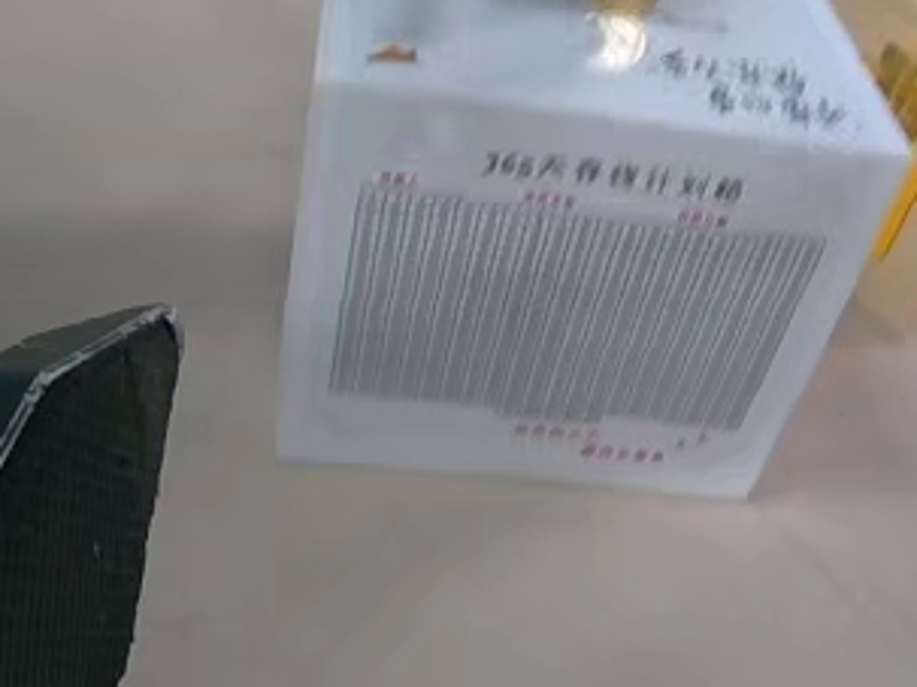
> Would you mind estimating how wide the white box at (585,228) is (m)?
0.154 m
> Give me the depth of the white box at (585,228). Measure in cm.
32.0 cm
